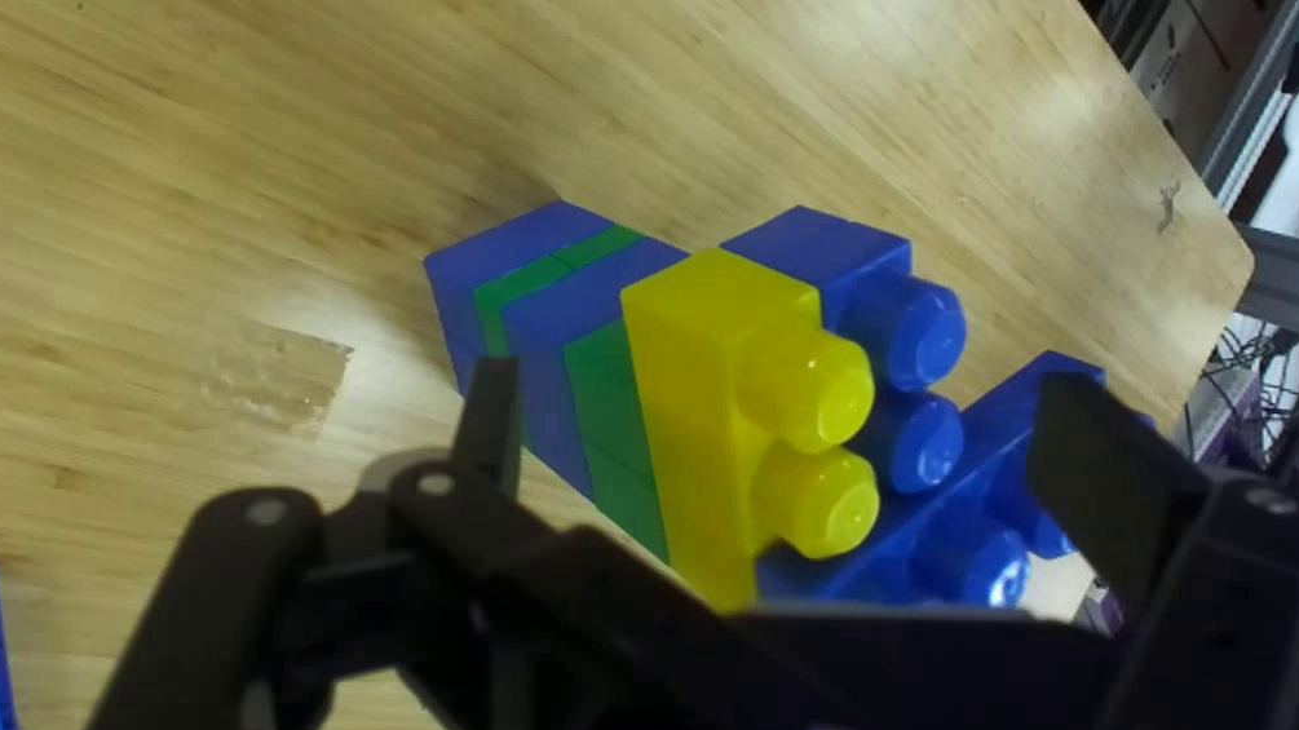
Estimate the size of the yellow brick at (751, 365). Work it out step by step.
Real span ≈ 6.9 cm
Endpoints: (730, 254), (784, 539)
Span in pixels = sqrt((784 - 730)^2 + (539 - 254)^2) = 290 px
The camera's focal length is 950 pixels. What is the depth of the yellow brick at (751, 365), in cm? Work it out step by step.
Distance from the camera = focal length * real span / span in pixels = 950 * 6.9 / 290 = 22.6 cm
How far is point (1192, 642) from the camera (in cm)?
8.5
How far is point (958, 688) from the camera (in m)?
0.087
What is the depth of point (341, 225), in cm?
32.0
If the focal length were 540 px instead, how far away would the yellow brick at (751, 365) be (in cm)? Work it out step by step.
Distance from the camera = focal length * real span / span in pixels = 540 * 6.9 / 290 = 12.8 cm
